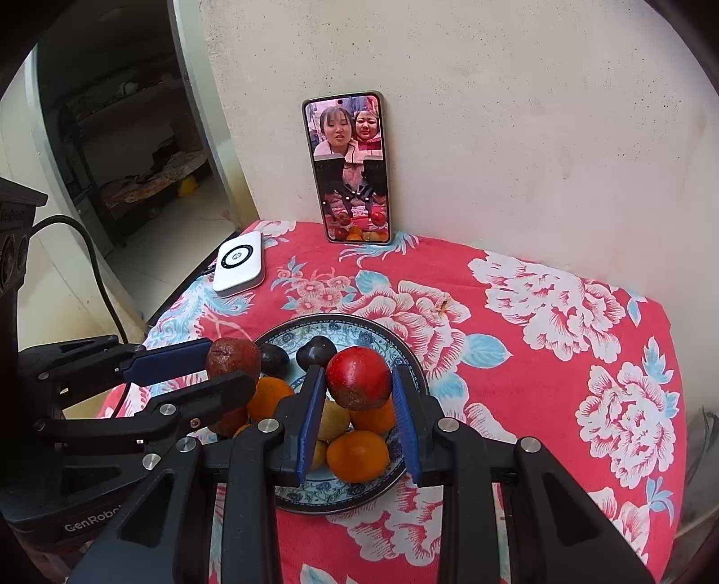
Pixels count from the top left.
### Using depth, how far is pixel x=316, y=357 from pixel x=326, y=298? No need to be exact. Reply in plain English.
About 8 cm apart.

### Depth to pixel x=326, y=298, please. No need to be exact. Reply in plain English.
Around 25 cm.

### how far apart pixel x=583, y=323 and pixel x=434, y=85
No need to be exact. Reply in plain English.
They're about 25 cm apart.

### how far away is pixel x=128, y=347 from pixel x=450, y=340
No need to be exact. Reply in plain English.
That's roughly 22 cm.

